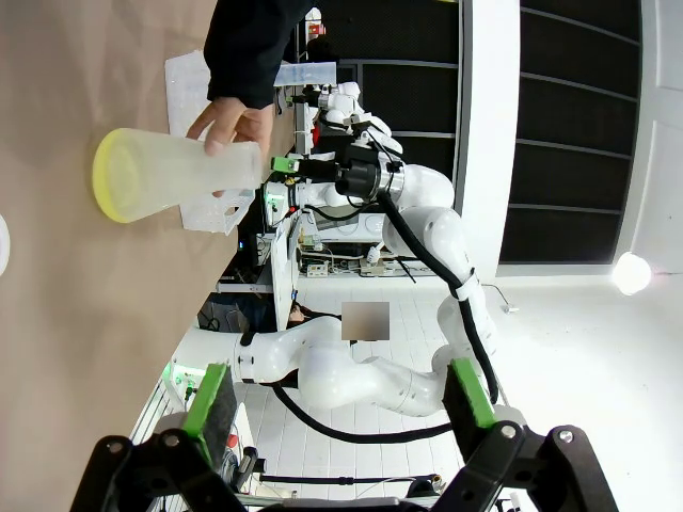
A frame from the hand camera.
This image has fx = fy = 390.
The surface at (585,168) — depth in feet?

About 14ft from the camera.

Tell me: the surface at (555,256) or the surface at (142,75), which is nearer the camera?

The surface at (142,75) is in front.

Guess how far the surface at (626,436) is from the lens. (in feet)

Looks like 8ft.

Find which of the surface at (606,445) and the surface at (29,74) lies farther from the camera.

Looks like the surface at (606,445).

Depth of the surface at (447,138) from the viewer in feet?

Approximately 14ft.

How far is the surface at (555,256) located from the surface at (585,168) in feet?

Just about 4ft.

I want to know how far the surface at (447,138) is from the surface at (29,74). (in feet)

I'd say 15ft.

